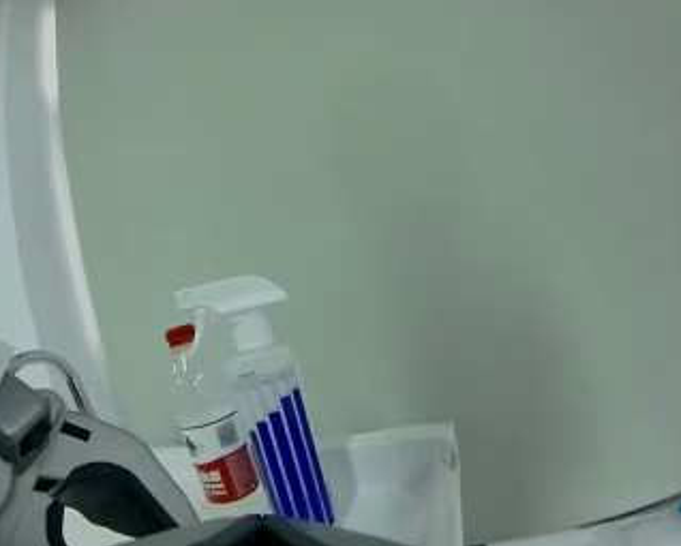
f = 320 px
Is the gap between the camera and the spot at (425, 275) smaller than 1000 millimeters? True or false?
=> true
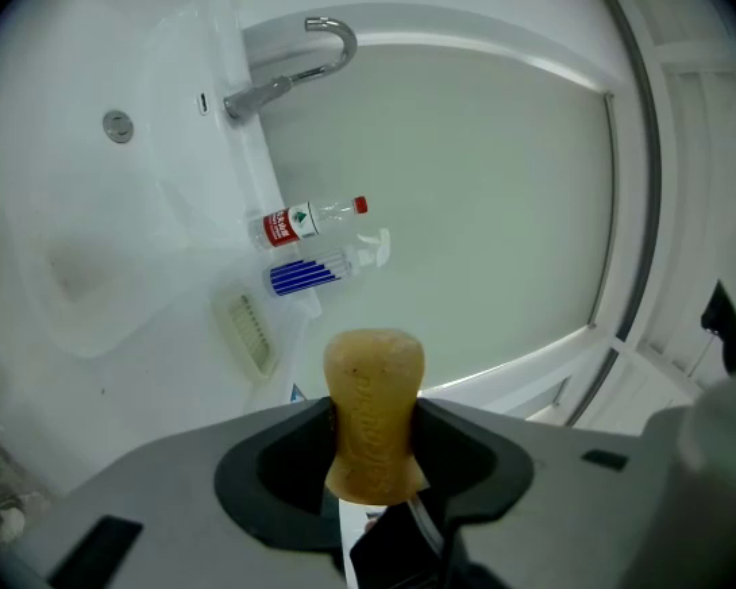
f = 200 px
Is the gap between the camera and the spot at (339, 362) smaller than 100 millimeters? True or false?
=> true
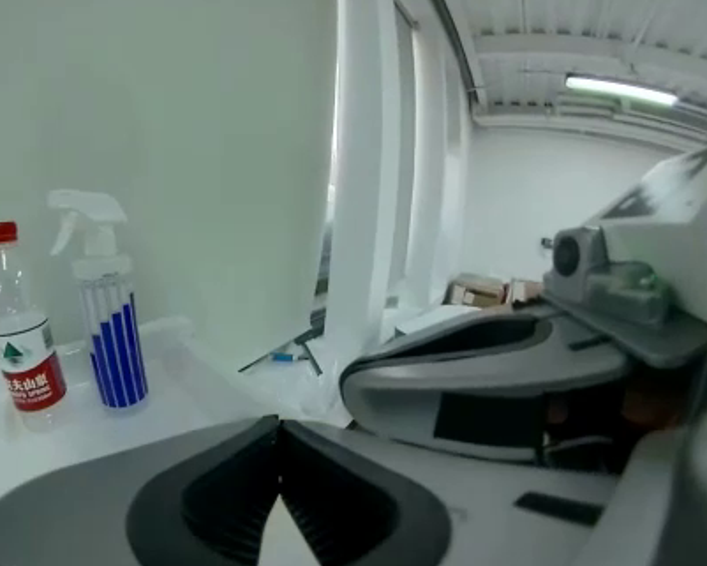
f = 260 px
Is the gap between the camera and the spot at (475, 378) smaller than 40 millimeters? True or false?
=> false
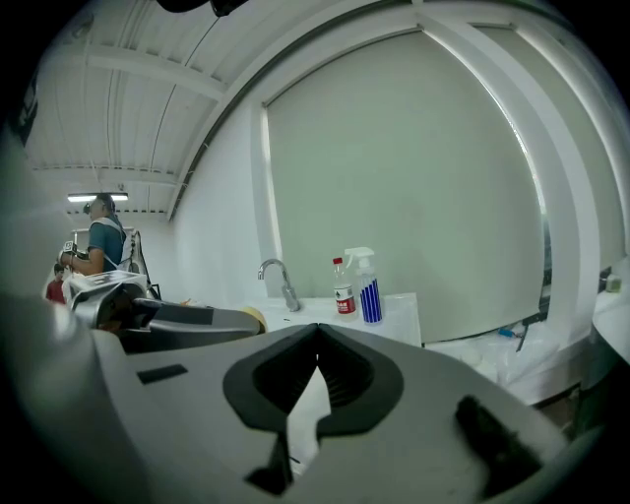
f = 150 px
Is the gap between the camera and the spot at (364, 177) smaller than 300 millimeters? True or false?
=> false
